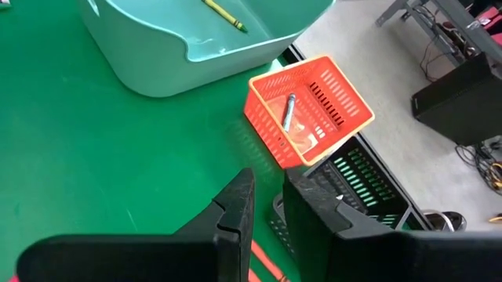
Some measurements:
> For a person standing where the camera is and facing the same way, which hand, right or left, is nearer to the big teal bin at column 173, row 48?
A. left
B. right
A
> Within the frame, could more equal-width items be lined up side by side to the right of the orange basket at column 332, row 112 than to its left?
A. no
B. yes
A
